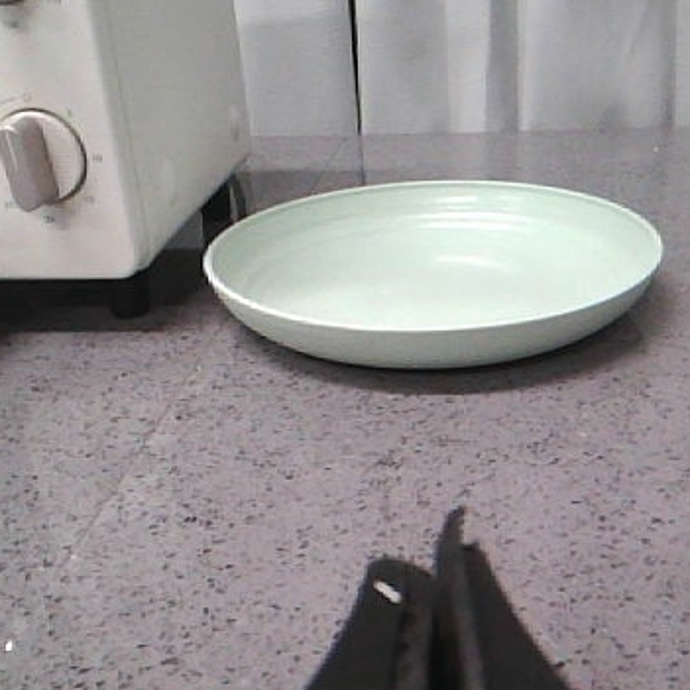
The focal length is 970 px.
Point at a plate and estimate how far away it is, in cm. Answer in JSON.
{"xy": [413, 274], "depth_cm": 45.6}
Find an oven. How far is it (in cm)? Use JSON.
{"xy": [56, 120], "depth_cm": 36.9}
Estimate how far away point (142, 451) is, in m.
0.33
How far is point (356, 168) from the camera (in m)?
0.66
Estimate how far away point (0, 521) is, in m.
0.29
